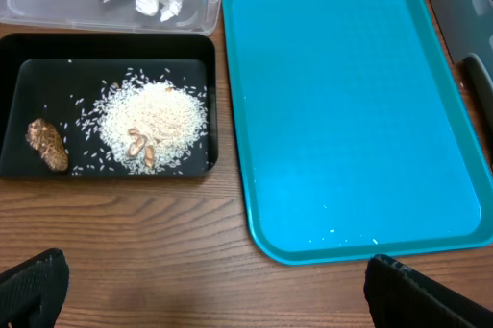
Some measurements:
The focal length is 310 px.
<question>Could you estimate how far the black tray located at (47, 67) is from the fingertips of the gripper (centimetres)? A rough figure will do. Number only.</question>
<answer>42</answer>
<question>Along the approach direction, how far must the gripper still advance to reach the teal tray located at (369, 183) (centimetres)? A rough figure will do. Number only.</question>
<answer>26</answer>
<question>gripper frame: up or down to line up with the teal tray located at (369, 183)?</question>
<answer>down</answer>
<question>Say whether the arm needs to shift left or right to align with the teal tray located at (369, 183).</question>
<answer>right</answer>
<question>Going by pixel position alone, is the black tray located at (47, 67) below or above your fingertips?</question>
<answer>above</answer>
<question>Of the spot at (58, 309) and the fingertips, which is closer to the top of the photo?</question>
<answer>the fingertips</answer>
